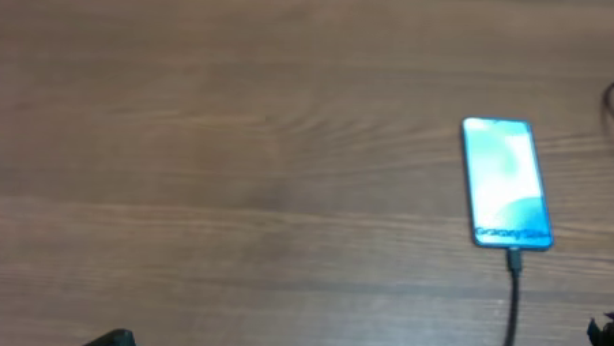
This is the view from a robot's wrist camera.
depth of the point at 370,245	0.407 meters
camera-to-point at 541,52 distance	0.558 meters
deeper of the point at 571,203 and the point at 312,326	the point at 571,203
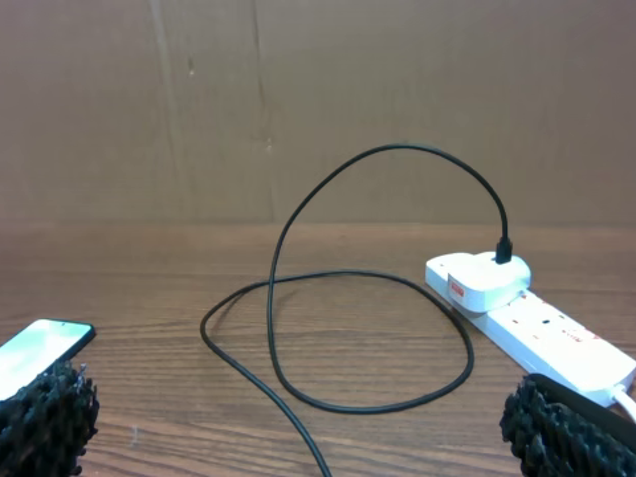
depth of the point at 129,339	0.414 meters
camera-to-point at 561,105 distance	0.533 meters
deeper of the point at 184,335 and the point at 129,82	the point at 129,82
